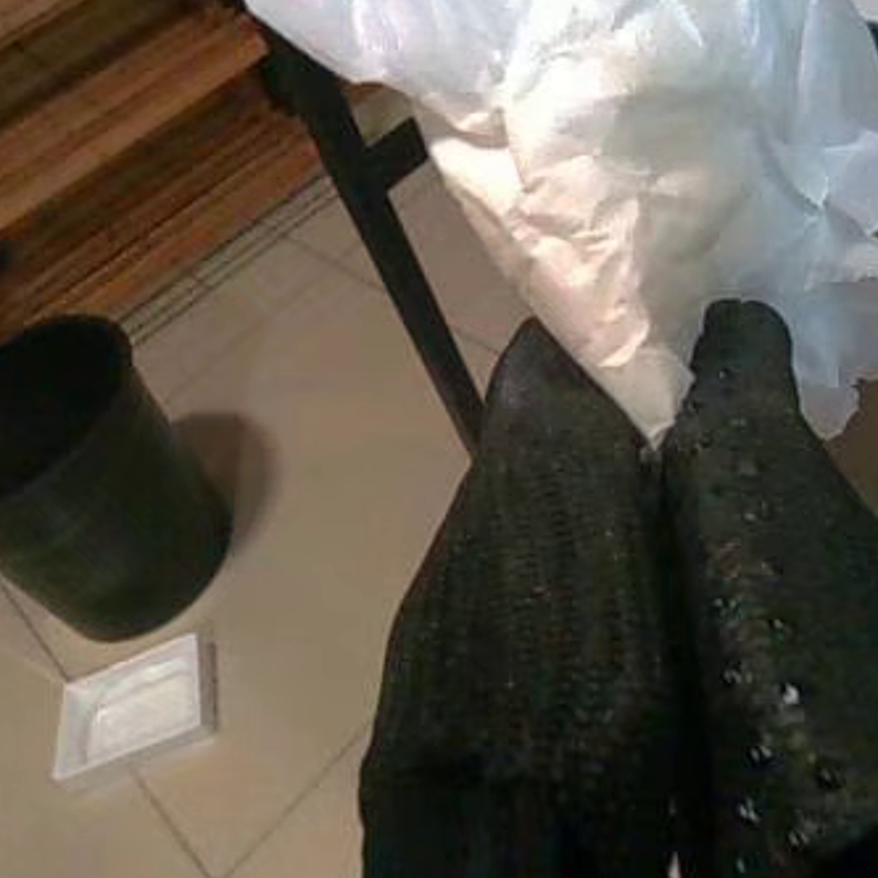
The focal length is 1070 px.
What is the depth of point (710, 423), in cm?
7.4
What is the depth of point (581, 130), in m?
0.080
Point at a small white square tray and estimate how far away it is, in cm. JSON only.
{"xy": [138, 707], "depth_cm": 98.2}
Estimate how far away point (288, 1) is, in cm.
8.8
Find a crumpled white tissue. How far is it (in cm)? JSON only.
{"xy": [581, 101], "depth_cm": 8.0}
